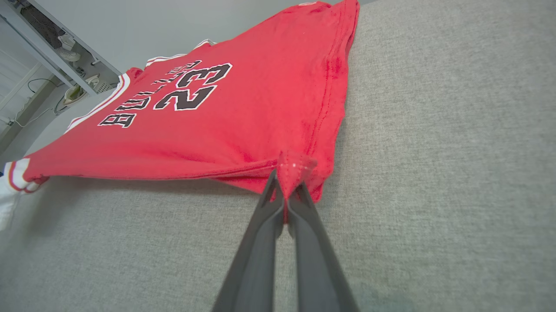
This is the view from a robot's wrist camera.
1. Would you say the spot at pixel column 345, row 25 sits under 15 cm away from the camera? True or false?
false
2. Would you say the spot at pixel column 405, row 296 sits under 5 cm away from the camera? True or false?
false
3. Would you say the spot at pixel column 489, row 219 sits under 25 cm away from the camera? True or false?
true
4. Would you say the spot at pixel column 424, row 121 sits under 20 cm away from the camera? True or false?
true
5. Would you say the spot at pixel column 178, row 203 sits under 11 cm away from the camera? True or false?
false
6. Would you say the spot at pixel column 351, row 166 sits under 6 cm away from the camera? True or false?
false
